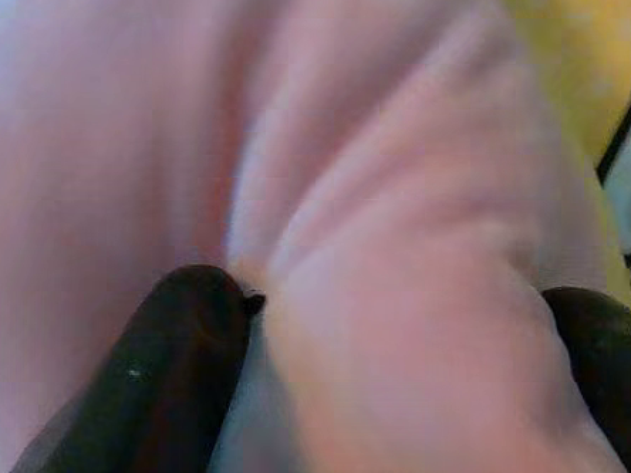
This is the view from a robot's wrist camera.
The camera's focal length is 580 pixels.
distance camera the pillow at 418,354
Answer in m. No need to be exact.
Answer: About 0.08m.
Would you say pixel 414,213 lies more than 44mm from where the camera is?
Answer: Yes.
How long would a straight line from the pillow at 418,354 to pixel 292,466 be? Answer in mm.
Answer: That's roughly 23mm.
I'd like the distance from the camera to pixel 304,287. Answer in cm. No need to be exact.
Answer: Pixel 304,287 sits about 9cm away.
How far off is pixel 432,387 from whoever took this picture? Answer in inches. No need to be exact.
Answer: I'd estimate 3in.
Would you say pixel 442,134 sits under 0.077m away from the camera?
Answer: No.
